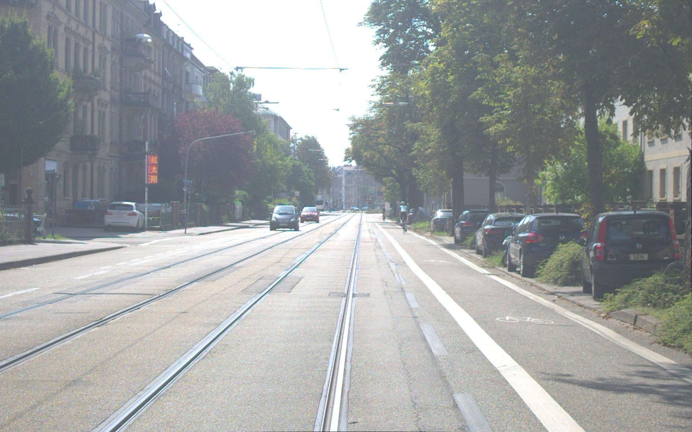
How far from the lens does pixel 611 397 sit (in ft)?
34.2

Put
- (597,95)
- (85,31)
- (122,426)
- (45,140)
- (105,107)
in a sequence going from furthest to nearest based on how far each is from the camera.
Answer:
(105,107) > (85,31) > (45,140) > (597,95) > (122,426)

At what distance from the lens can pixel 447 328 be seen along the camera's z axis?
51.6 feet

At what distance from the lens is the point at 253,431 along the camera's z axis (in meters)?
8.56

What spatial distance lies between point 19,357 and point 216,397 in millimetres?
3066

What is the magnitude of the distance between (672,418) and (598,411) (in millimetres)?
568

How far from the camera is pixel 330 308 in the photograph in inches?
708

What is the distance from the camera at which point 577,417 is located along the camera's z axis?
9422 mm

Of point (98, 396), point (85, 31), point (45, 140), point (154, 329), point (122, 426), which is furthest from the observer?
point (85, 31)

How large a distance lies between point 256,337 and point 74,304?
16.3ft

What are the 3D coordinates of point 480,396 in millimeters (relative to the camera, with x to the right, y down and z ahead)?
(1126, 1515, 10192)

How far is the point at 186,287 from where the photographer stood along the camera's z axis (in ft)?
73.3

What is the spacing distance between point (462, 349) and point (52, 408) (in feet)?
17.3

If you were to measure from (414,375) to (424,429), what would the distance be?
268cm

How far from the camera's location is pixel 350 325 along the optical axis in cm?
1599

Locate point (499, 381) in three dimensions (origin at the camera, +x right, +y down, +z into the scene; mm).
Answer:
(1389, 1506, 11003)

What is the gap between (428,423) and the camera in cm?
895

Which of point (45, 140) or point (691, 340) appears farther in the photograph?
point (45, 140)

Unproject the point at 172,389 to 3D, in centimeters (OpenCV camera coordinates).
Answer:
(-147, 151, 1055)

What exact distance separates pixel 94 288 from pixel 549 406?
13300 millimetres

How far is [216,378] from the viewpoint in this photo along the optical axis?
432 inches

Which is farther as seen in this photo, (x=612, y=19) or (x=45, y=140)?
(x=45, y=140)

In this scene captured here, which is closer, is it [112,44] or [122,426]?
[122,426]
